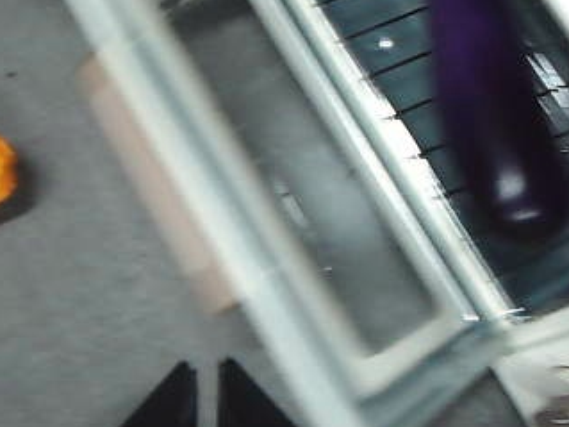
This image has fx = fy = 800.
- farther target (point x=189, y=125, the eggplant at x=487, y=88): The eggplant at x=487, y=88
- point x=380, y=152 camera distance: 45cm
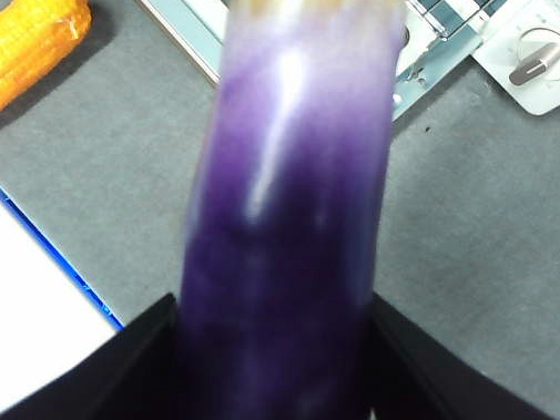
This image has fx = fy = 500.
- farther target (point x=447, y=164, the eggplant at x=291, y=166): Point x=447, y=164
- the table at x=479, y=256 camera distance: 37cm
